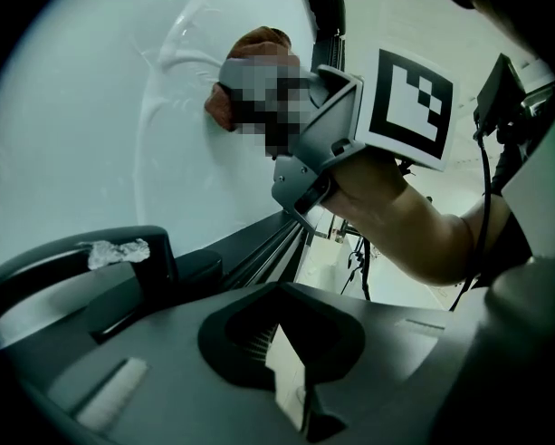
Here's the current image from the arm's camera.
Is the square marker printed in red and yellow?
No, it's black and white.
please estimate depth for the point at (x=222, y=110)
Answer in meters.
~0.112 m
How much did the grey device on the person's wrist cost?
The photo can't show its price.
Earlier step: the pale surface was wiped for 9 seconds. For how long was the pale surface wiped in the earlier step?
It was wiped for 9 seconds.
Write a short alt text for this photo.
A fisheye view shows a person's arm with a grey device on the wrist carrying a black-and-white square marker, next to a large pale panel.
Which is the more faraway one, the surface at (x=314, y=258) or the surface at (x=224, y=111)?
the surface at (x=314, y=258)
